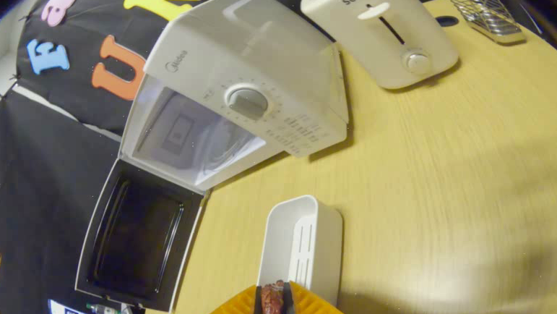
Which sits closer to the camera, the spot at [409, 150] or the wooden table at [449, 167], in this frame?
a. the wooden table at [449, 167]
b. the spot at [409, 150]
a. the wooden table at [449, 167]
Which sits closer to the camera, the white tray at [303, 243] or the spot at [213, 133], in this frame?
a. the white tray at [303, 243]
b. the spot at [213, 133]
a. the white tray at [303, 243]
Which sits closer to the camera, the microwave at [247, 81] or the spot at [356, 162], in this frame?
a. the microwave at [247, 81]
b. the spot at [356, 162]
a. the microwave at [247, 81]
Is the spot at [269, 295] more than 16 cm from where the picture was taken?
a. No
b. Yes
a. No
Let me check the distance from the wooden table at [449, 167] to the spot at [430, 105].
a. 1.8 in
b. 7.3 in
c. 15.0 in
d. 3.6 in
d. 3.6 in
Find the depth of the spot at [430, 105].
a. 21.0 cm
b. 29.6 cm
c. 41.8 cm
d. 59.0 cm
a. 21.0 cm
